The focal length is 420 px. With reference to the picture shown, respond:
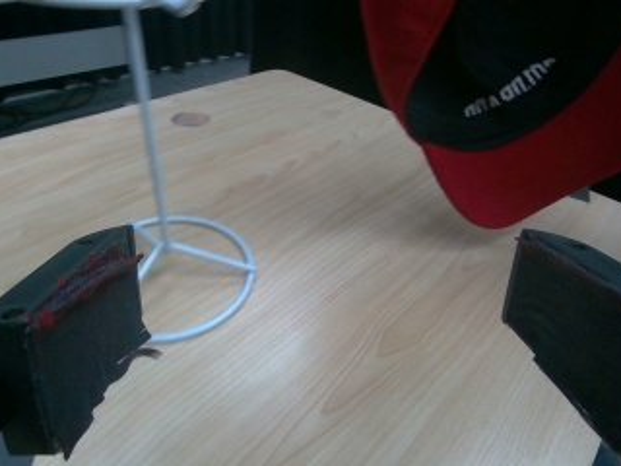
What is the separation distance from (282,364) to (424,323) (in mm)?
112

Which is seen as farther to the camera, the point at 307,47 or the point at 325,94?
the point at 307,47

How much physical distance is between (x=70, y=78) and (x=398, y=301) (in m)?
2.266

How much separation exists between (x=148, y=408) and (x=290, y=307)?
11.8 cm

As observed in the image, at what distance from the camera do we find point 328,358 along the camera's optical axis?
28.4cm

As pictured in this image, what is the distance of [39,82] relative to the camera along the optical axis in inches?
76.18

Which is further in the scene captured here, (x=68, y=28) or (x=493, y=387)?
(x=68, y=28)

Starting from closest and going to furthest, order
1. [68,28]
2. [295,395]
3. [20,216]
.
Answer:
[295,395] → [20,216] → [68,28]

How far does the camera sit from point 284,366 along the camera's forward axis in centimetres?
27.5

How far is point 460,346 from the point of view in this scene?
0.305 m

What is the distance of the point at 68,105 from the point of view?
6.236 feet

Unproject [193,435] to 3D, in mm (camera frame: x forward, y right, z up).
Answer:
(232, -66, -114)

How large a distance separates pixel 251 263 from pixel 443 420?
0.177 m

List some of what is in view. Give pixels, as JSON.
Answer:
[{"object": "red cap", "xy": [542, 88]}]

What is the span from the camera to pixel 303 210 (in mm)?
413

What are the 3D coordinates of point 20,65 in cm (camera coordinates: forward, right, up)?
(145.4, -105.3, 61.0)

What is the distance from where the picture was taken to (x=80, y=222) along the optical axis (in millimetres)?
364

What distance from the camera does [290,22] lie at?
4.972 feet
